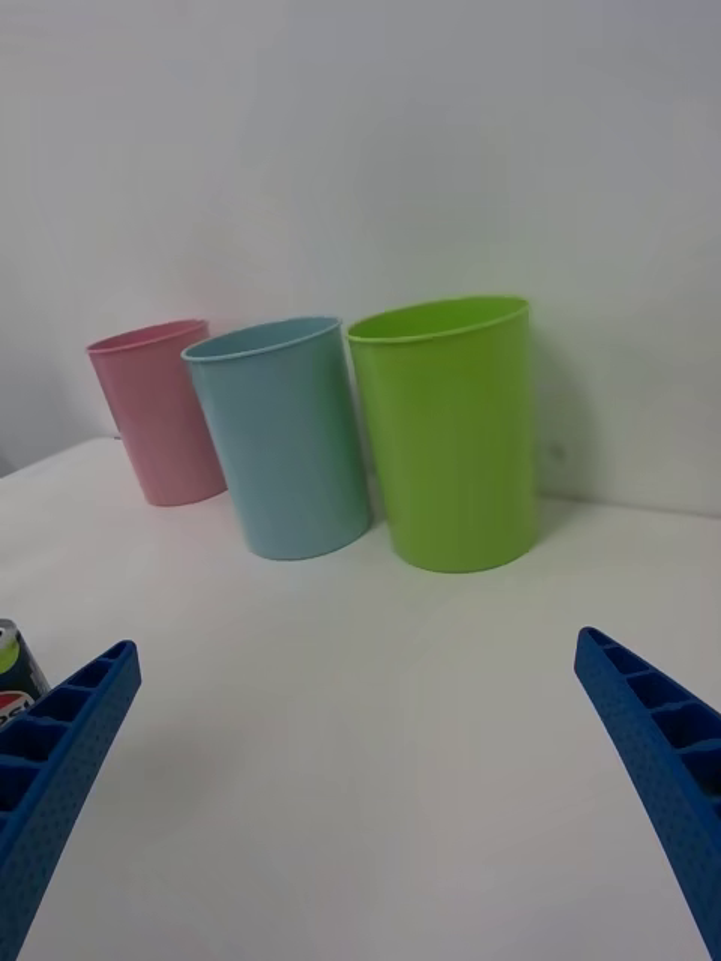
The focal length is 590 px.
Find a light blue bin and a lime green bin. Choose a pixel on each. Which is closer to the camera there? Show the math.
Light blue bin: at (281, 422), depth ≈ 55.7 cm
Lime green bin: at (446, 409), depth ≈ 47.4 cm
Comparison: 47.4 < 55.7
Answer: lime green bin
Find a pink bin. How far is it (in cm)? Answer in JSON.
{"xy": [156, 409], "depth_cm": 75.3}
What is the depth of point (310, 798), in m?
0.360
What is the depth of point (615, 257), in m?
0.496
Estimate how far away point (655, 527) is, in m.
0.552
